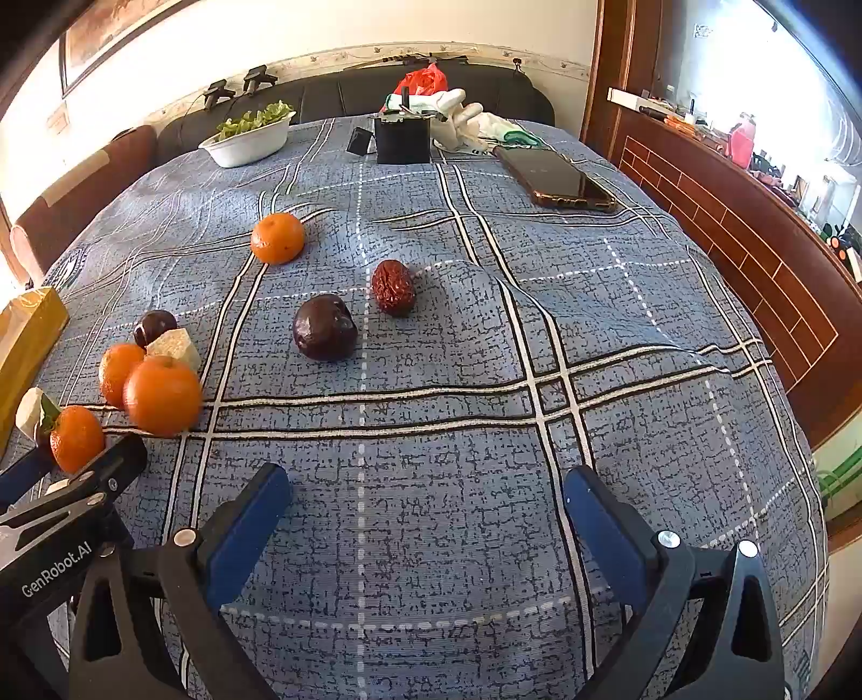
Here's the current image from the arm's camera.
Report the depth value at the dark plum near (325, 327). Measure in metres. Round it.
about 0.13 m

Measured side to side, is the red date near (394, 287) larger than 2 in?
no

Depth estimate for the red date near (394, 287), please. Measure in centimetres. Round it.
about 15 cm

